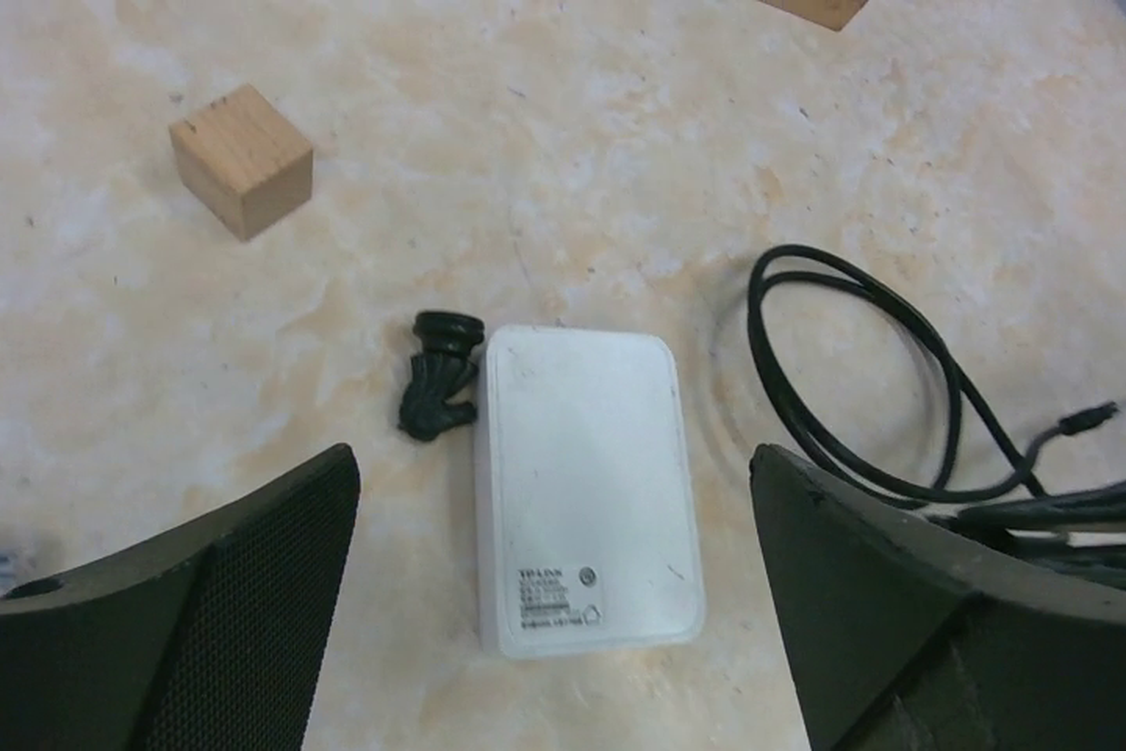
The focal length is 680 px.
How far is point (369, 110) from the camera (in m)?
0.258
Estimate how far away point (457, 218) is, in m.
0.256
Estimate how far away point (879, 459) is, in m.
0.290
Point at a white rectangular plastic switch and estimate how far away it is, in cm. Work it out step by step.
Pixel: (591, 585)
Endpoints: (582, 331), (593, 650)
Span in the image = √((593 - 582)² + (650 - 331)²) = 319 px
Physical span ≈ 10.2 cm
Depth = focal length × physical span / span in the image = 680 × 10.2 / 319 = 21.7 cm
